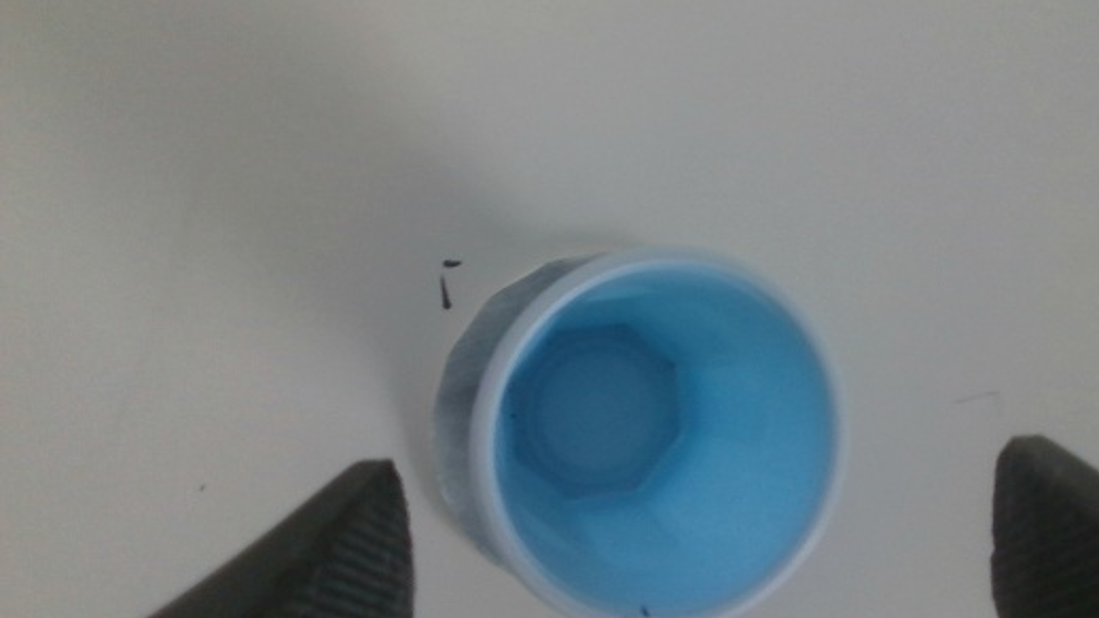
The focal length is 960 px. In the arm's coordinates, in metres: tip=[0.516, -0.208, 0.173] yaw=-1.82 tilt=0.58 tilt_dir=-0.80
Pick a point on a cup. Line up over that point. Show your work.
Cup: at (646, 434)
Spot straight below the gripper: (539, 466)
Gap right in the image ~ 0.026 m
Gap up in the image ~ 0.007 m
Image right, in the arm's axes = (cos(yaw), sin(yaw)) = (cos(-1.82), sin(-1.82)) = (-0.247, -0.969)
Image up, in the arm's axes = (-sin(yaw), cos(yaw)) = (0.969, -0.247)
Move = gap right * image right + gap up * image up = 0.026 * (-0.247, -0.969) + 0.007 * (0.969, -0.247) = (0.000, -0.027) m
Target = tip + move = (0.516, -0.208) + (0.000, -0.027) = (0.516, -0.235) m
Length of the move = sqrt(0.000**2 + (-0.027)**2) = 0.027 m
Already lined up (within 0.02 m)? 0.027 >= 0.02, so no
